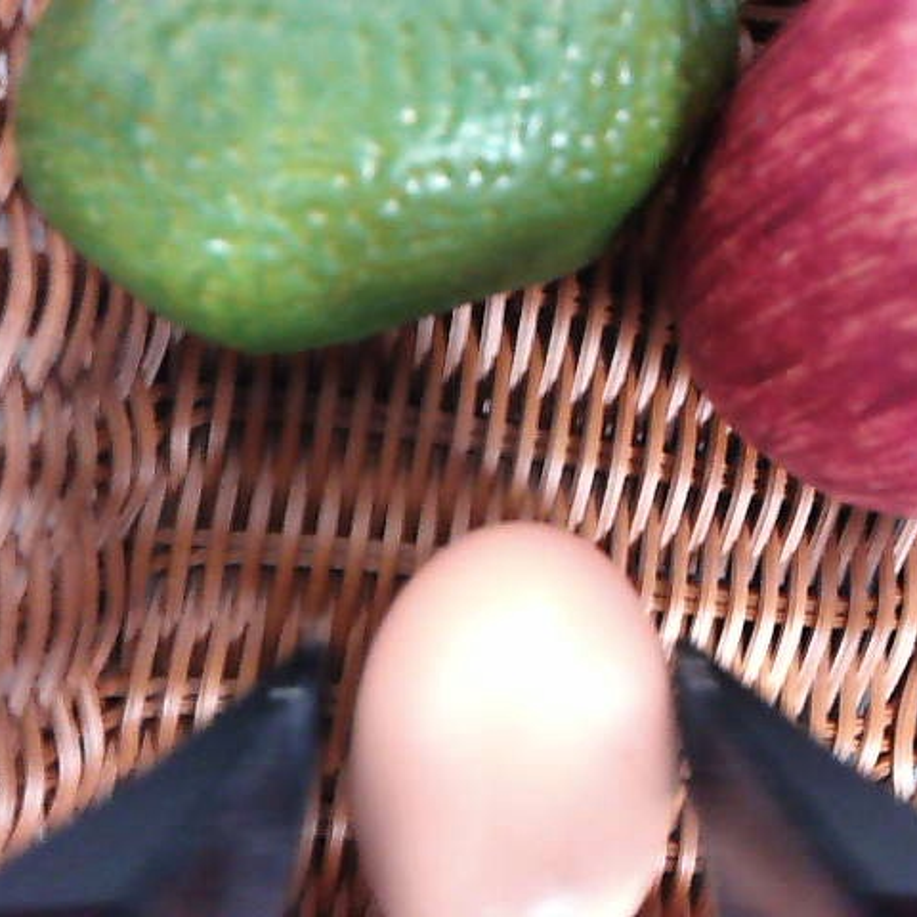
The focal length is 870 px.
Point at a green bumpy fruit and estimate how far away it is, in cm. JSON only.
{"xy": [300, 172], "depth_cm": 8.3}
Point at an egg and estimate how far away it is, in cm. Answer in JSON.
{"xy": [512, 782], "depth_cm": 10.0}
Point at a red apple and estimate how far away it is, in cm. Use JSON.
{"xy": [877, 277], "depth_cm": 8.1}
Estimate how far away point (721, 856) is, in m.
0.099
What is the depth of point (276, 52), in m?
0.078
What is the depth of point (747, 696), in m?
0.106
